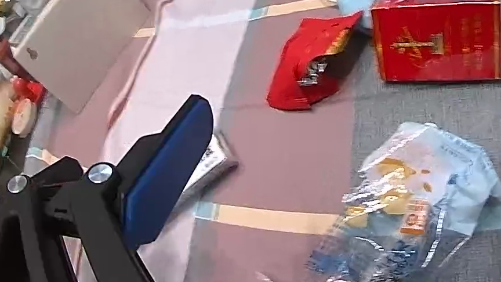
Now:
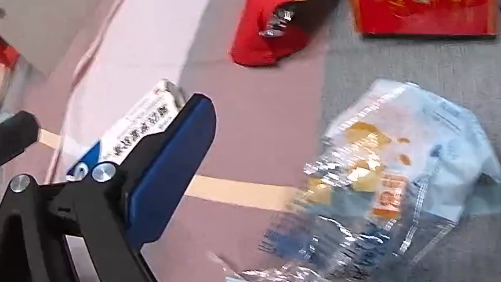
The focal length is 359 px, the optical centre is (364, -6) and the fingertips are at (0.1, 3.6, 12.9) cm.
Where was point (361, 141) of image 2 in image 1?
[391, 174]
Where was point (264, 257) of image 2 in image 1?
[309, 274]
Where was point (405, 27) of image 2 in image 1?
[423, 75]
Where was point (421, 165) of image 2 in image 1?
[441, 191]
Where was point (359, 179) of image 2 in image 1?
[390, 204]
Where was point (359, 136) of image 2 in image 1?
[389, 170]
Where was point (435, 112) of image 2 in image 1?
[451, 148]
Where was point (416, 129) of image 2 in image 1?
[435, 162]
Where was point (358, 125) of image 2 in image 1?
[387, 161]
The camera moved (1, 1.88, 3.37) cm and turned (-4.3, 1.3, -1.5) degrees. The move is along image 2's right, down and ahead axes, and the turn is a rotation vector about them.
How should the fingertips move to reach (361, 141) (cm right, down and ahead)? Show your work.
In image 1: (391, 174)
Lens distortion: too large to triangulate
Estimated depth ≈ 16.1 cm
Right of the camera ≈ -0.1 cm
Down from the camera ≈ 7.0 cm
Offset = (right, down, depth) − fingertips = (-0.1, 7.0, 16.1) − (0.1, 3.6, 12.9) = (-0.2, 3.4, 3.2) cm
Between the fingers? no
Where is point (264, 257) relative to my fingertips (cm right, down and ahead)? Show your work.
In image 1: (309, 274)
Lens distortion: too large to triangulate
Estimated depth ≈ 14.8 cm
Right of the camera ≈ -5.3 cm
Down from the camera ≈ 14.0 cm
Offset = (right, down, depth) − fingertips = (-5.3, 14.0, 14.8) − (0.1, 3.6, 12.9) = (-5.4, 10.4, 1.9) cm
Between the fingers? no
